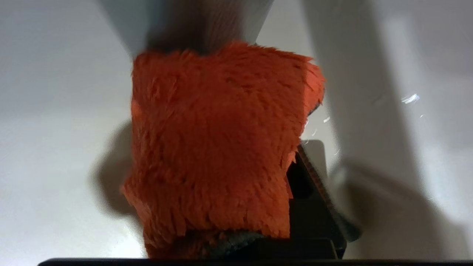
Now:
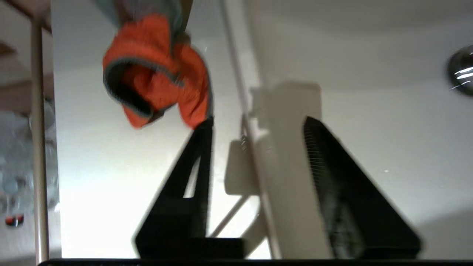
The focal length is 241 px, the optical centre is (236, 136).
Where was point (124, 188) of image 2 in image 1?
out of view
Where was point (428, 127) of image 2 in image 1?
out of view
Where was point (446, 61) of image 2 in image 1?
out of view
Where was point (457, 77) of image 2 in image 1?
out of view
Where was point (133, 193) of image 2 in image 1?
out of view
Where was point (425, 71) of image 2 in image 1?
out of view
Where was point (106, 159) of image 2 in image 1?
out of view
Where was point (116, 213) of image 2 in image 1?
out of view
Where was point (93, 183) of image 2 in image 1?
out of view
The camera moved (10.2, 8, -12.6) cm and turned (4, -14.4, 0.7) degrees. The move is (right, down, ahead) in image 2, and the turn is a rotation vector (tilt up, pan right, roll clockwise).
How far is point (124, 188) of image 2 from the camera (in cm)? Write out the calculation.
In image 1: out of view, so can't triangulate
Estimated depth ≈ 27.7 cm
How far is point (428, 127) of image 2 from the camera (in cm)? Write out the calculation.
In image 1: out of view, so can't triangulate
Estimated depth ≈ 30.7 cm
